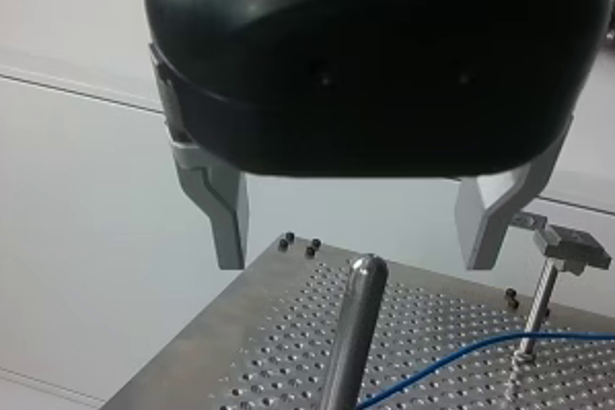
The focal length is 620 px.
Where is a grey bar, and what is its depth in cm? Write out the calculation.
Location: (367, 283)
Edge pixels: (333, 350), (365, 358)
Span in pixels = sqrt((365 - 333)**2 + (358 - 350)**2) = 33 px
Physical span ~ 1.0 cm
Depth = focal length * physical span / span in pixels = 620 * 1.0 / 33 = 18.8 cm
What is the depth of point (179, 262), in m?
1.28
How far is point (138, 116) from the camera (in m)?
1.21
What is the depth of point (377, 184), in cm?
113.5
